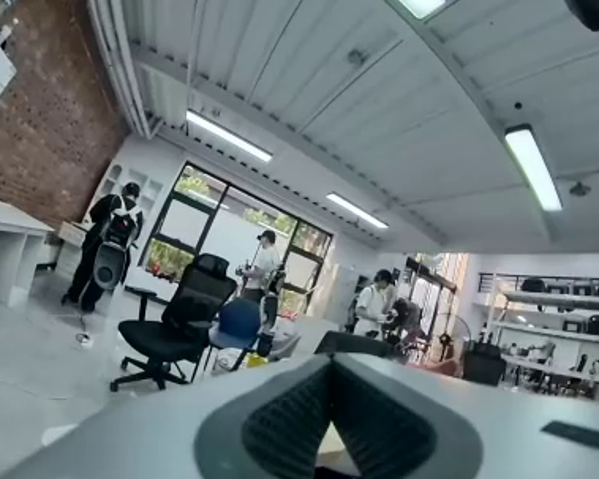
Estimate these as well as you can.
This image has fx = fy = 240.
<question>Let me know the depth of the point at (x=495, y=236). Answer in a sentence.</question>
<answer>It's about 3.19 metres away.</answer>
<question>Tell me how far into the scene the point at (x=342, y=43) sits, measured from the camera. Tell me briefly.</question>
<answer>About 1.52 metres from the camera.</answer>
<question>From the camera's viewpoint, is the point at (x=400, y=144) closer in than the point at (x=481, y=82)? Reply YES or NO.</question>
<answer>NO</answer>
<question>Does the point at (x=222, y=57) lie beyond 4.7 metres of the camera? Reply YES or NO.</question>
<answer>NO</answer>
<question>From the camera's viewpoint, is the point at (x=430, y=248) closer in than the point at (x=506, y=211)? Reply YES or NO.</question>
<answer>NO</answer>
